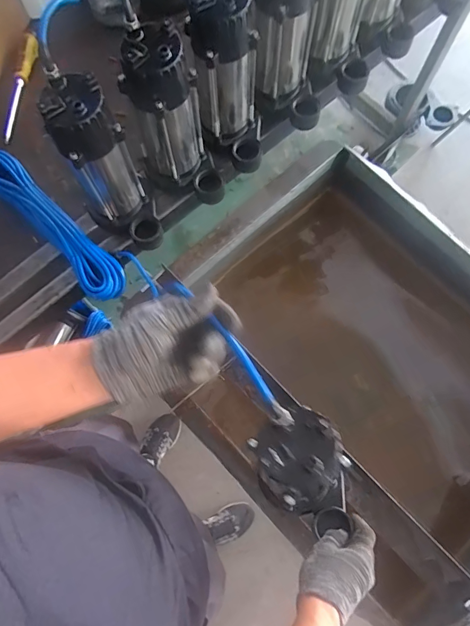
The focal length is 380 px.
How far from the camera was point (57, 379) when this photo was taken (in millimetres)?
354

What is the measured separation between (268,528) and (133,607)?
3.646ft

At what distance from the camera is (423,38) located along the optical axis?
1.59 metres

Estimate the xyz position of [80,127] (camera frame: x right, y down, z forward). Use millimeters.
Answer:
(-200, -231, 534)

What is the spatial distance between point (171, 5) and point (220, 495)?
1.32m

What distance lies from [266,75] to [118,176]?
0.32 m

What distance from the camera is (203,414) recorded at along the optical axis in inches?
23.87

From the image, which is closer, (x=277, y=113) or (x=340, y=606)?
(x=340, y=606)

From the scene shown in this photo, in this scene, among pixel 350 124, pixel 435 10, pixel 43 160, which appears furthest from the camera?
pixel 350 124

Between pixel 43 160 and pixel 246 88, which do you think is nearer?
pixel 246 88

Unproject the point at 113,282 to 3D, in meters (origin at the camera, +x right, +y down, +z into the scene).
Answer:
(-0.211, -0.045, 0.671)

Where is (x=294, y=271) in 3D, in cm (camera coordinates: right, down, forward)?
(14.6, -9.1, 99.0)

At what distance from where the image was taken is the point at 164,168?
2.495 feet

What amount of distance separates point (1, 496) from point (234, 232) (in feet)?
1.89

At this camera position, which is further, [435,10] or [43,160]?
[435,10]

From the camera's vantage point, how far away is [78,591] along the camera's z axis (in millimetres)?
236

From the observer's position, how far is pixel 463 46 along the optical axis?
1889 millimetres

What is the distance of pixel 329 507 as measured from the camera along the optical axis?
1.688 feet

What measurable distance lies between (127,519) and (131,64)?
1.876ft

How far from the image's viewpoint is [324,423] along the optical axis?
15.08 inches

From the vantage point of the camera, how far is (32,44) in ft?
2.70

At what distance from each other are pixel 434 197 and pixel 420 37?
0.57m

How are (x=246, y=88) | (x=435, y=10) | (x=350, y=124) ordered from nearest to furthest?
(x=246, y=88) → (x=435, y=10) → (x=350, y=124)
